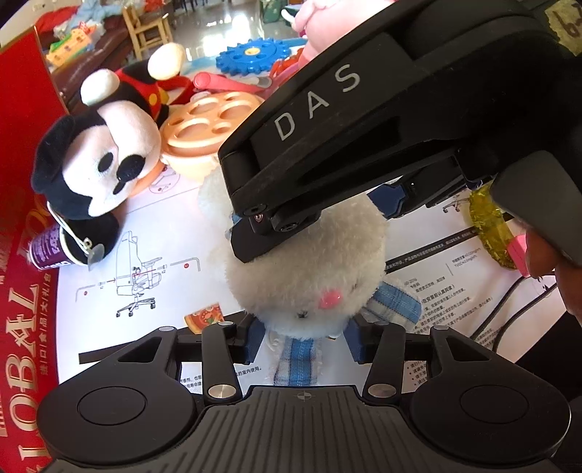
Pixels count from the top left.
Is the spot at pixel [294, 443] nearer the camera than the spot at pixel [402, 247], or is it the reverse? Return JSON.
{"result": "spot at pixel [294, 443]"}
If I drew a straight line from the spot at pixel [267, 81] to the spot at pixel [526, 341], how long would it be? [centimeters] Return JSON.
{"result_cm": 32.9}
Calculate the distance from the spot at pixel [402, 247] to the spot at pixel [185, 251]. [centimeters] Return JSON.
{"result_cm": 16.6}
Which is further off, the spot at pixel [185, 251] or the spot at pixel [267, 81]? Return JSON.
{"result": "spot at pixel [267, 81]"}
Range to the spot at pixel [391, 197]? [centimeters] Return JSON.
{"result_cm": 14.1}
Compared with the spot at pixel [230, 95], is the spot at pixel [526, 341] closer to the camera? Return JSON.
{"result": true}
Can you measure the spot at pixel [391, 197] to the spot at pixel [230, 95]? [centimeters] Return JSON.
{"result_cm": 18.9}
